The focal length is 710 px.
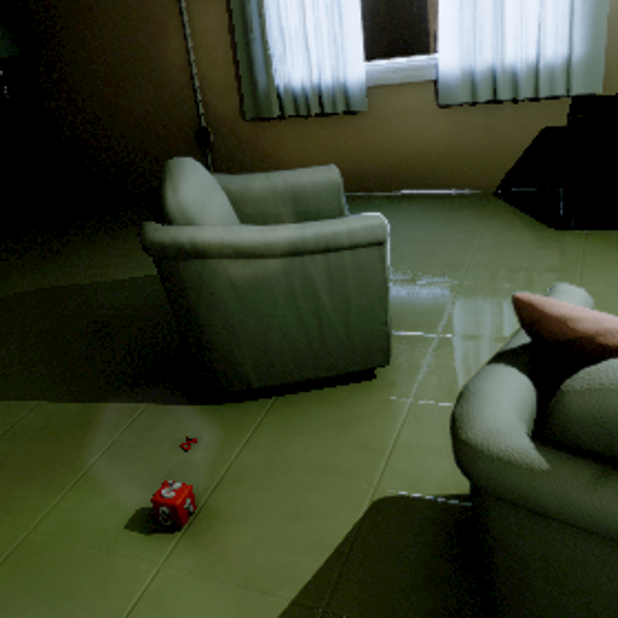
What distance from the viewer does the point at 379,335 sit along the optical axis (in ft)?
8.85

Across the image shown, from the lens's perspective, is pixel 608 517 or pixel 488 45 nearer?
pixel 608 517

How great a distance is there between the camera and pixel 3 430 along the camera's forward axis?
107 inches

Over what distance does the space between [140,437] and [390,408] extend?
36.7 inches

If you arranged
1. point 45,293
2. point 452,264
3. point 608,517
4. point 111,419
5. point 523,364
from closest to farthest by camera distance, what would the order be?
point 608,517
point 523,364
point 111,419
point 452,264
point 45,293

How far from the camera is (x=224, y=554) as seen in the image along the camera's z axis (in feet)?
6.70

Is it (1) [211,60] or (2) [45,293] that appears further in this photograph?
(1) [211,60]

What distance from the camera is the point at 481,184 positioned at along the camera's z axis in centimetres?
470

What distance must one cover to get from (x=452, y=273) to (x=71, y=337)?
192 cm

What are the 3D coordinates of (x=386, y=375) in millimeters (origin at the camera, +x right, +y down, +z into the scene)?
(283, 263, 2843)

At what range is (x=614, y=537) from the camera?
1118 millimetres

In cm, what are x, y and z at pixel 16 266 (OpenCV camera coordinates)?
(-194, -28, 445)

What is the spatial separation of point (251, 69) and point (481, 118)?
1508mm

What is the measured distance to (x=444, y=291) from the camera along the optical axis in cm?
346

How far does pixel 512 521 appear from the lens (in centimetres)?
126

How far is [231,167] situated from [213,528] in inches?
139

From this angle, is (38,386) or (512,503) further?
(38,386)

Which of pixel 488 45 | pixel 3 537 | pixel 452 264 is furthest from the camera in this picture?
pixel 488 45

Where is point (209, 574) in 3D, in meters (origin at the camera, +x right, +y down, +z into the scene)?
(-0.29, 0.76, 1.98)

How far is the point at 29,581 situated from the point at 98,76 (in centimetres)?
420

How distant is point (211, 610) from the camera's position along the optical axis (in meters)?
1.87

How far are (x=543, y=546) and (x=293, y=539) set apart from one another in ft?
3.22

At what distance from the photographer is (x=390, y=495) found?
222 cm
